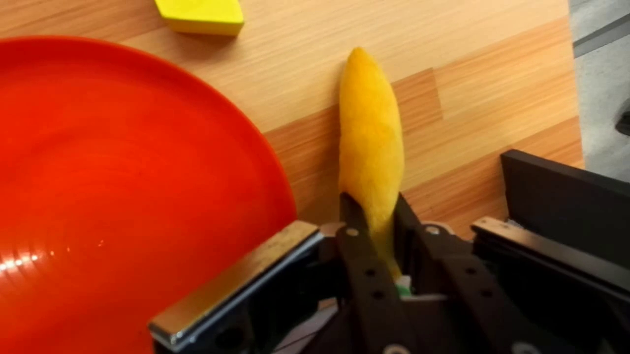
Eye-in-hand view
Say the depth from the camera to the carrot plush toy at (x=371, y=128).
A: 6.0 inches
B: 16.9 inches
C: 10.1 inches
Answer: A
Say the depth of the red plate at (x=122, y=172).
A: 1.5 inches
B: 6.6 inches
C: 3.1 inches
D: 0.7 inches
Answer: B
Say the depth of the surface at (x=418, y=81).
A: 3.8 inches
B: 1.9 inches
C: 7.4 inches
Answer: C
